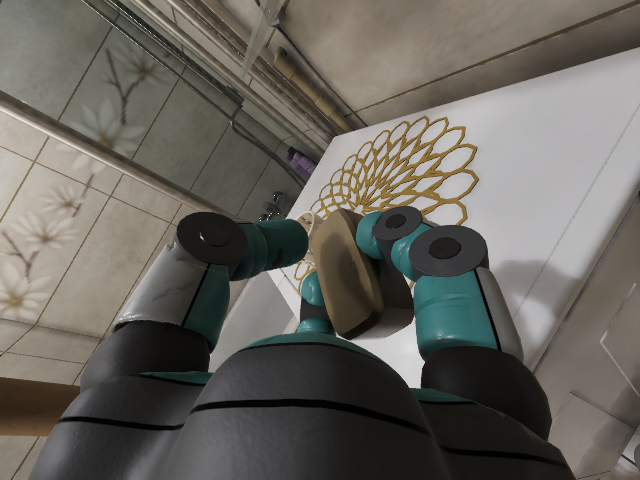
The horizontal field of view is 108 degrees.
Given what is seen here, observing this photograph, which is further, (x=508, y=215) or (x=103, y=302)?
(x=103, y=302)

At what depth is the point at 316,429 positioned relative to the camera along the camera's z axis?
2.4 cm

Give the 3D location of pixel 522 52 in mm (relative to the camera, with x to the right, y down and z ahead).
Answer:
(251, -232, 289)

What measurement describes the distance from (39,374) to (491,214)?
150.7 centimetres

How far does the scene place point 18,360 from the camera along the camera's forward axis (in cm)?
89.6

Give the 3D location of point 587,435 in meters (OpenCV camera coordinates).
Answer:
(0.357, 0.261, 0.311)

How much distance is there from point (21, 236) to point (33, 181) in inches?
9.25

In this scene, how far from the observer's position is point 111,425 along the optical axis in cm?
3.8

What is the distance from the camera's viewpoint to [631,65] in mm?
197

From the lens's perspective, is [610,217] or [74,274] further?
[74,274]

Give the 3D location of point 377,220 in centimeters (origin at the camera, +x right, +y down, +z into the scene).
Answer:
(2.5, -0.9, 10.3)

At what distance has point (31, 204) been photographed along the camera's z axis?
0.941 meters

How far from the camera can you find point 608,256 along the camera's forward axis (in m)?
0.177

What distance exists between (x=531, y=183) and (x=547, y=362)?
152mm

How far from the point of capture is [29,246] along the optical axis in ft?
3.189

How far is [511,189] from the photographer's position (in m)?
0.227

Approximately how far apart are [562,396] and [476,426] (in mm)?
293

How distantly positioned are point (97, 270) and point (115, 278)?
3.02 inches

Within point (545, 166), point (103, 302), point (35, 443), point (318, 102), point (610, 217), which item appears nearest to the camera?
point (610, 217)

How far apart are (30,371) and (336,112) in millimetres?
1443

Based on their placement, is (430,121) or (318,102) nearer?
(430,121)

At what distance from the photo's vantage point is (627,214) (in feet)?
0.571

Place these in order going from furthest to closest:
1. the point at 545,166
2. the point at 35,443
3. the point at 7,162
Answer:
the point at 7,162, the point at 35,443, the point at 545,166
